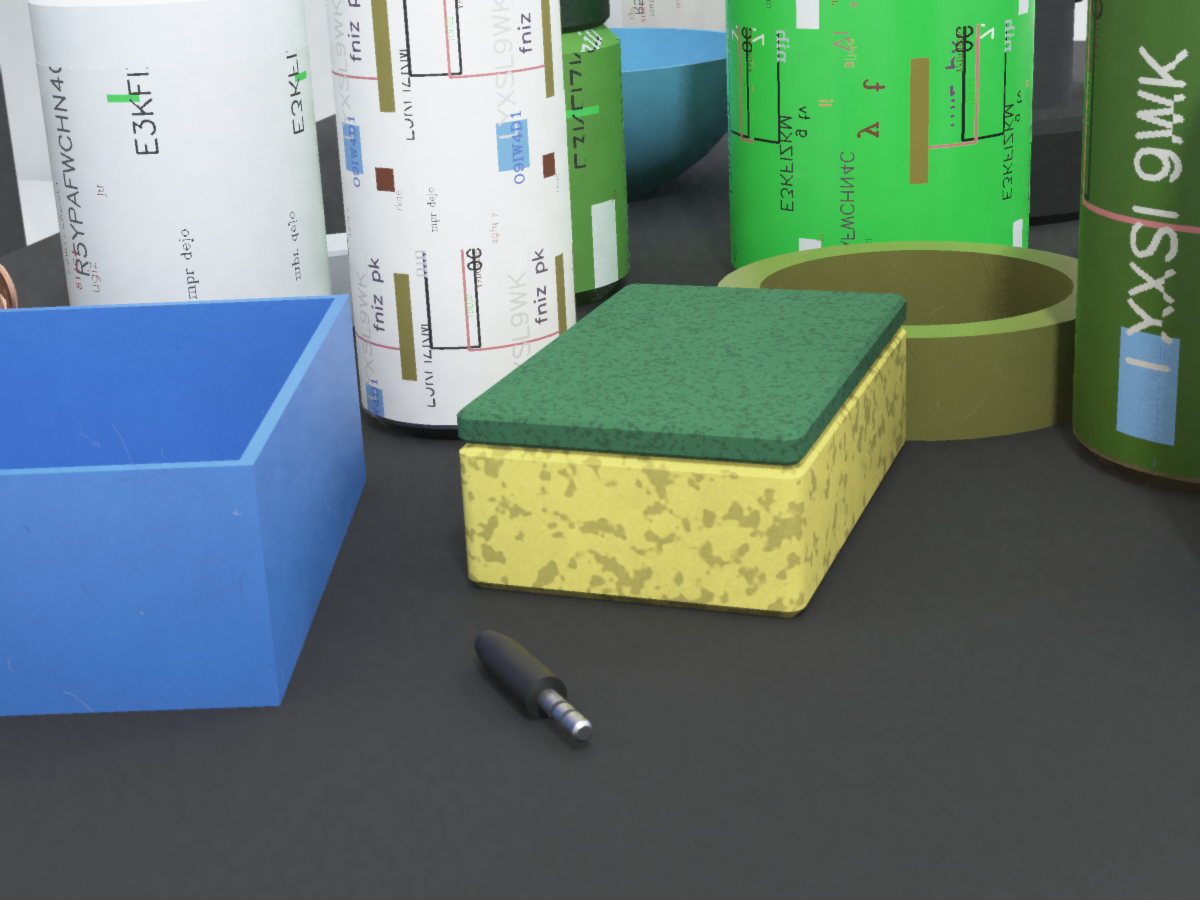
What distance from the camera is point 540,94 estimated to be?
41.9 centimetres

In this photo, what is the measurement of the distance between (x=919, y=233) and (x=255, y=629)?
0.276m

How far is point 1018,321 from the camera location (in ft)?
1.389

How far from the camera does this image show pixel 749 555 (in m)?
0.330

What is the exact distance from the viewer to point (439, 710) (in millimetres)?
305

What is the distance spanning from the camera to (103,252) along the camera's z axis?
456mm

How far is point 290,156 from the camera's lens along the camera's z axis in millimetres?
462

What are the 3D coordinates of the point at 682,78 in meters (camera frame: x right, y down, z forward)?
(0.029, -0.129, 0.652)

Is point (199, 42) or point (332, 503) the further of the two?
point (199, 42)

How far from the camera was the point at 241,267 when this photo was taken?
18.00 inches

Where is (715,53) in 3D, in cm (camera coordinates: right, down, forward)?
(4.6, -15.7, 74.3)

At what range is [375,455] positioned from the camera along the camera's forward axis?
43.0cm

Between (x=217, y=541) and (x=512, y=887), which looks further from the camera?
(x=217, y=541)

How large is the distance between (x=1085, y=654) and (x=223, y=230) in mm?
238

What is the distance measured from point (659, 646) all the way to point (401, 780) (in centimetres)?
6.0

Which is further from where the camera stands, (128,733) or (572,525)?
(572,525)

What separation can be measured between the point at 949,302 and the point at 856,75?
0.223 ft
